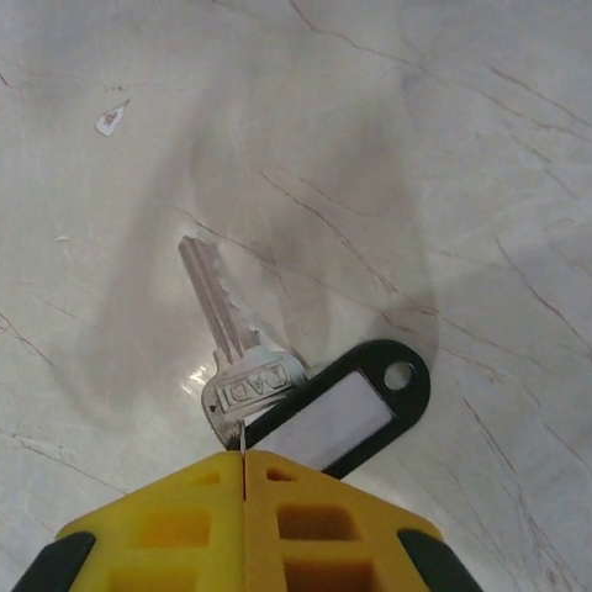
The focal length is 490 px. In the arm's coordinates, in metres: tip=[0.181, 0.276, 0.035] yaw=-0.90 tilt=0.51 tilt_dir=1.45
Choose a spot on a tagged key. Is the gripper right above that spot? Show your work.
Tagged key: at (223, 334)
Going straight down, the gripper lands at: (270, 447)
Error right in the picture ~ -0.014 m
Error up in the picture ~ 0.023 m
Picture right, in the arm's axes = (cos(yaw), sin(yaw)) = (cos(-0.90), sin(-0.90)) = (0.622, -0.783)
Picture up, in the arm's axes = (-sin(yaw), cos(yaw)) = (0.783, 0.622)
Move = error right * picture right + error up * picture up = -0.014 * (0.622, -0.783) + 0.023 * (0.783, 0.622) = (0.009, 0.025) m
Target = tip + move = (0.181, 0.276) + (0.009, 0.025) = (0.190, 0.301) m
Length of the move = sqrt(0.009**2 + 0.025**2) = 0.027 m
Lined up (within 0.02 m)? 0.027 >= 0.02, so no
